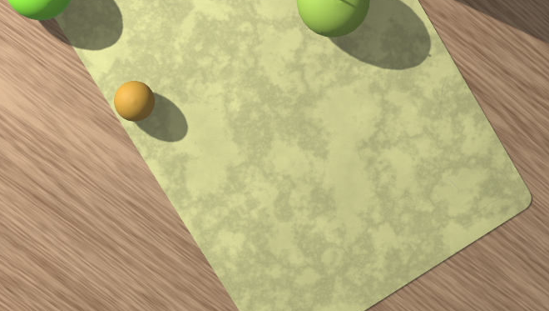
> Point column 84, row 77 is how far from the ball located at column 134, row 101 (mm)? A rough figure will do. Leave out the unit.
75
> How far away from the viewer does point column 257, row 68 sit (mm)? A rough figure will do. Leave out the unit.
1120
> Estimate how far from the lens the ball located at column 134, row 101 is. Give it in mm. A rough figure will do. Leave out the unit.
1067
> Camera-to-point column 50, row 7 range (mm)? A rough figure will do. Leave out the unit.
1041
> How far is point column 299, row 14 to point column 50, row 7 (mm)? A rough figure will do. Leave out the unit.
257
